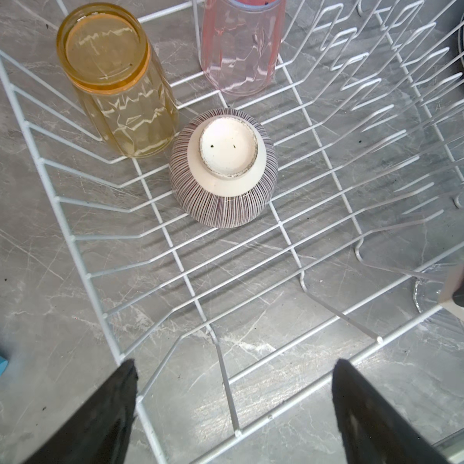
Starting at the yellow tumbler located at x=118, y=87 and applying the offset to the pink tumbler located at x=240, y=49 twice, on which side of the pink tumbler located at x=240, y=49 do you land, right or left?
Right.
Counting the pink tumbler located at x=240, y=49 and the yellow tumbler located at x=118, y=87, how many lie further left in the image than the yellow tumbler located at x=118, y=87: one or none?
None.
With x increasing rightward, is the step dx from the dish rack located at x=315, y=225 to the image centre positive?
No.
